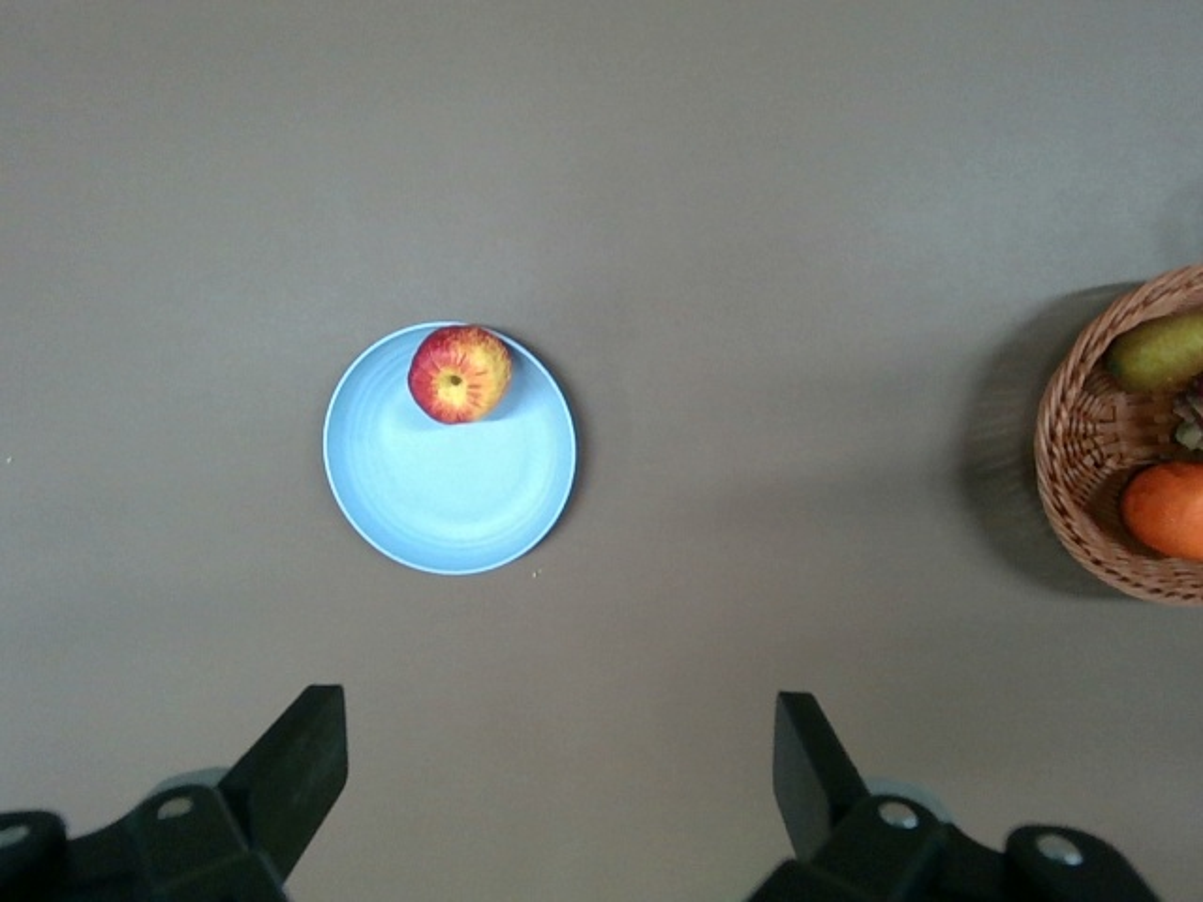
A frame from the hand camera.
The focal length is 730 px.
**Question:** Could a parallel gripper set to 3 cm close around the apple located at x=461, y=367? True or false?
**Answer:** false

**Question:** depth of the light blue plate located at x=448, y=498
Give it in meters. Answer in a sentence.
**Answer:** From the lens, the light blue plate located at x=448, y=498 is about 0.591 m away.

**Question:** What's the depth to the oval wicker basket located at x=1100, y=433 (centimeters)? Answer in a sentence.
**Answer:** The oval wicker basket located at x=1100, y=433 has a depth from the camera of 54.9 cm.

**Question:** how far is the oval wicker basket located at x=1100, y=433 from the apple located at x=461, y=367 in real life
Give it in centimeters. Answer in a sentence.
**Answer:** The apple located at x=461, y=367 and the oval wicker basket located at x=1100, y=433 sit about 48.0 cm from each other.

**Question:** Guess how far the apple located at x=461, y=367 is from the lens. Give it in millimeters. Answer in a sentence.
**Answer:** Measured from the camera, the apple located at x=461, y=367 is 508 mm away.

